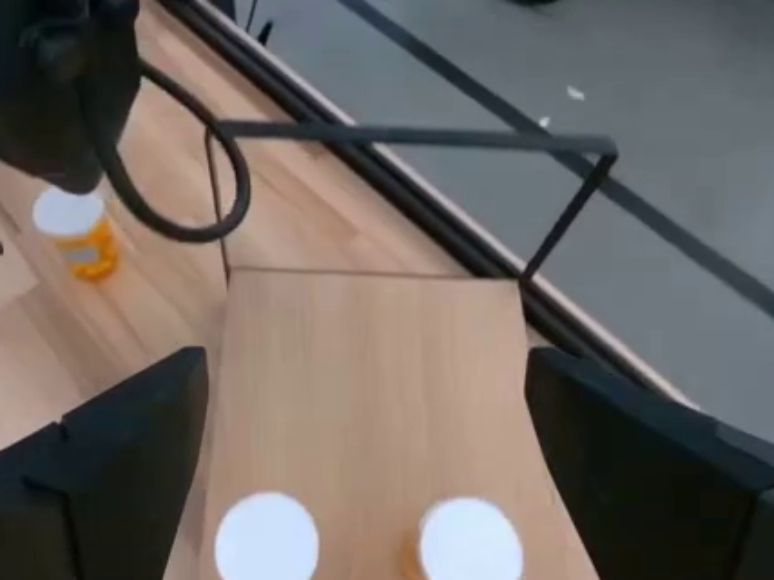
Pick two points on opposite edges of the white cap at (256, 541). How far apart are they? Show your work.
Physical span ≈ 4.2 cm
Edge pixels: (216, 541), (318, 541)
Apparent span = 318 - 216 = 102 px
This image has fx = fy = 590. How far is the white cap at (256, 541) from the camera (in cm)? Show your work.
Distance = focal length × physical span / apparent span = 590 × 4.2 / 102 = 24.3 cm
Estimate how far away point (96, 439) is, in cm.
6.8
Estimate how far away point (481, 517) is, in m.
0.262
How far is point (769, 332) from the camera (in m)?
1.451
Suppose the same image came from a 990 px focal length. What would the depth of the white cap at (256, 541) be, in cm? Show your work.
Distance = focal length × physical span / apparent span = 990 × 4.2 / 102 = 40.8 cm
